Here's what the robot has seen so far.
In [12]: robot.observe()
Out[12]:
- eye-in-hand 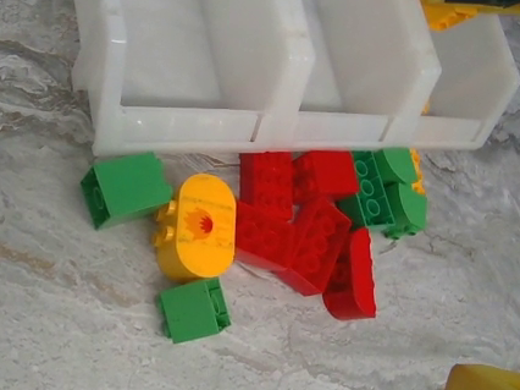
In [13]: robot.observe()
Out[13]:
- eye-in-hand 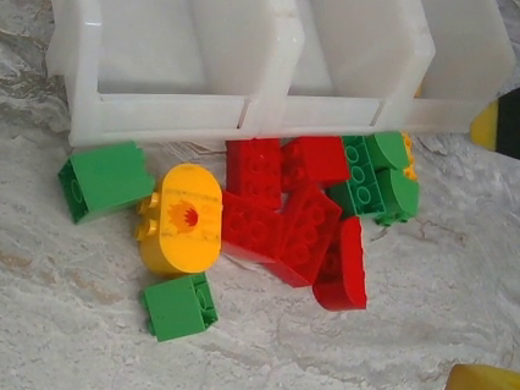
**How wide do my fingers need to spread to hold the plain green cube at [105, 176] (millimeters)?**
48

